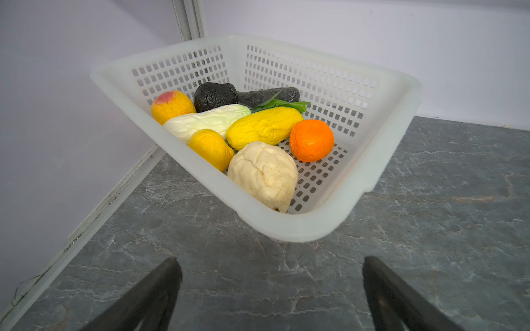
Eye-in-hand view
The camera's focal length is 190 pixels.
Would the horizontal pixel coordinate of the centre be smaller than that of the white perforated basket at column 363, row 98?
yes
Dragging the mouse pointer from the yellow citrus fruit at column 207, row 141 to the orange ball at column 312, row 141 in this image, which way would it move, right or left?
right
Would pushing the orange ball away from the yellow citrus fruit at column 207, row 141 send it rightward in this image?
yes
